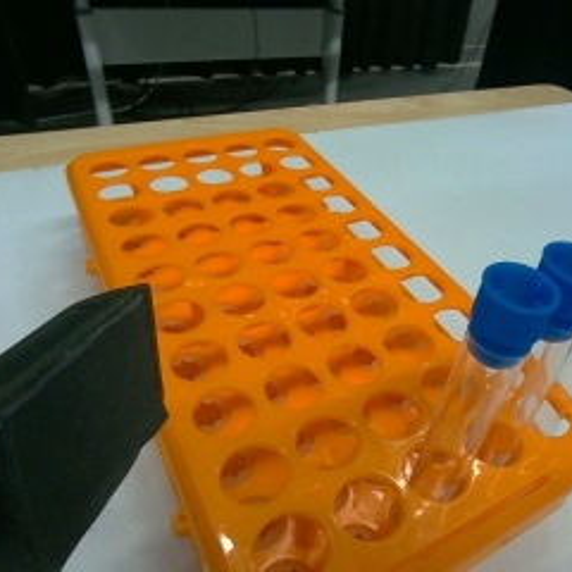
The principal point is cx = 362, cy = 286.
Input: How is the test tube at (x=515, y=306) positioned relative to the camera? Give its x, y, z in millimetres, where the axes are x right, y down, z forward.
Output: (30, 4, 100)
